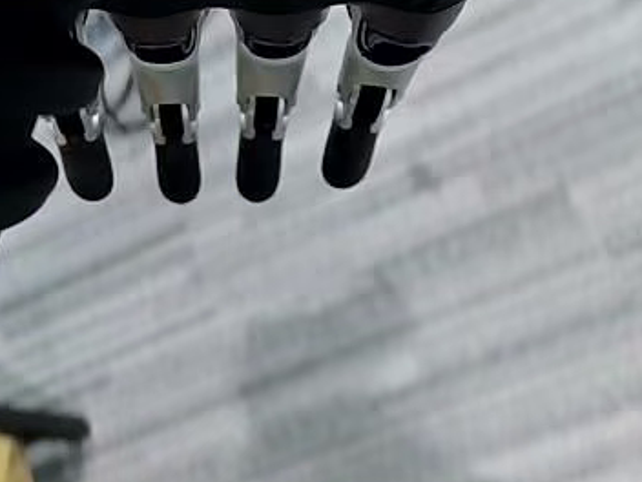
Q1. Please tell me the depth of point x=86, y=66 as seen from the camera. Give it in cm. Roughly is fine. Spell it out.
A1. Six centimetres.

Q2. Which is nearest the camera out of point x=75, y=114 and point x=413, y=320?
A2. Point x=75, y=114.

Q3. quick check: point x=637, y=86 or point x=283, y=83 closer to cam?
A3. Point x=283, y=83.

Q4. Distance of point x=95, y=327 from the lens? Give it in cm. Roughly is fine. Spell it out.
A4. Sixty-eight centimetres.

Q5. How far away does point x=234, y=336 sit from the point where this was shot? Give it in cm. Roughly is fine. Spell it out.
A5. Sixty-six centimetres.

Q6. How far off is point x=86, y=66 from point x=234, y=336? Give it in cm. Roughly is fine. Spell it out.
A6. Sixty-two centimetres.

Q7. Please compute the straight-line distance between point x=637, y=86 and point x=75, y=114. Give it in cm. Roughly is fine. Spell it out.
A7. Seventy-one centimetres.

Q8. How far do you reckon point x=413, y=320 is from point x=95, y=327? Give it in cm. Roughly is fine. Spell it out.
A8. Thirty-eight centimetres.

